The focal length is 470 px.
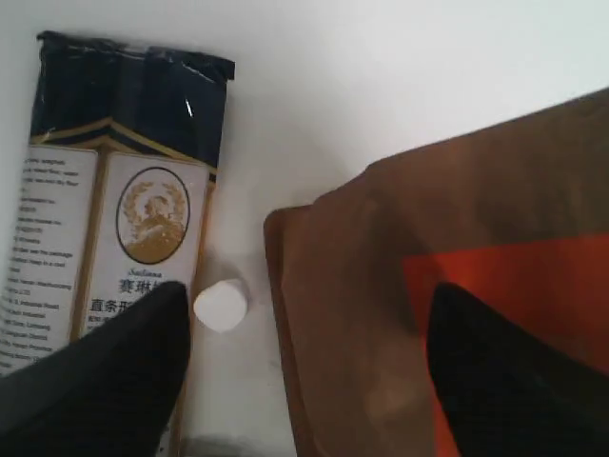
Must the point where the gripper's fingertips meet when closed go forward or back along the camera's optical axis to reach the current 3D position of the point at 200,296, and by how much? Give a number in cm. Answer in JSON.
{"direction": "forward", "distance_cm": 9.2}

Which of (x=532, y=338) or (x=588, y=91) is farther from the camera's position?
(x=588, y=91)

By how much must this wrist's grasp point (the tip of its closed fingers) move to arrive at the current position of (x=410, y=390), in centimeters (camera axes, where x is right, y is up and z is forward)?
(2.7, -1.5, 0.8)

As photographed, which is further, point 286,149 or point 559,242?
point 286,149

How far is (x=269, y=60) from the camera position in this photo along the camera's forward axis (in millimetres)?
243

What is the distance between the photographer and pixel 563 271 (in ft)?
0.32

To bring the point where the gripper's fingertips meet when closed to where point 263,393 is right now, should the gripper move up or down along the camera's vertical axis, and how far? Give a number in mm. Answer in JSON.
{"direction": "down", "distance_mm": 55}

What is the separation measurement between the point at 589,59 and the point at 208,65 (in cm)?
19.2

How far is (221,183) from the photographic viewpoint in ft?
0.78

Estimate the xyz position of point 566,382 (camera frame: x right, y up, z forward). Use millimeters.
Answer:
(40, -26, 72)

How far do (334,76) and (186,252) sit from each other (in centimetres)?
11.5

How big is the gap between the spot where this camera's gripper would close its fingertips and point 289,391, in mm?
116

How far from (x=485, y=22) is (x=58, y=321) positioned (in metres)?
0.25

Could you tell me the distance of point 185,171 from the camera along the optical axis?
0.22 m

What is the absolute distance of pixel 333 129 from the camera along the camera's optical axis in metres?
0.24

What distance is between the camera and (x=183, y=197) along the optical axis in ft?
0.72

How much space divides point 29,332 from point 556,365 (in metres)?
0.21

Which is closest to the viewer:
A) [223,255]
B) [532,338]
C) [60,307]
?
[532,338]

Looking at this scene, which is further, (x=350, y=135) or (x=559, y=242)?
(x=350, y=135)

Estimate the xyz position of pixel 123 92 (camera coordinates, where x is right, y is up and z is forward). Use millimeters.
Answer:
(-84, 54, 220)

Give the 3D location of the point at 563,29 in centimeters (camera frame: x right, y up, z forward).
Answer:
(13.4, 9.2, 24.3)

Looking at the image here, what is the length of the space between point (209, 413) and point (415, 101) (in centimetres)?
18.5

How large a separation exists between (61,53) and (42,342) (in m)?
0.13

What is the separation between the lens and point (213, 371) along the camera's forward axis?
228 mm

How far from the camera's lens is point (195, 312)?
211mm

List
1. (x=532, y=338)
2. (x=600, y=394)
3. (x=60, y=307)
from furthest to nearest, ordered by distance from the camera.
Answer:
(x=60, y=307)
(x=532, y=338)
(x=600, y=394)

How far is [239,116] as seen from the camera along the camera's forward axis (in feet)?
0.79
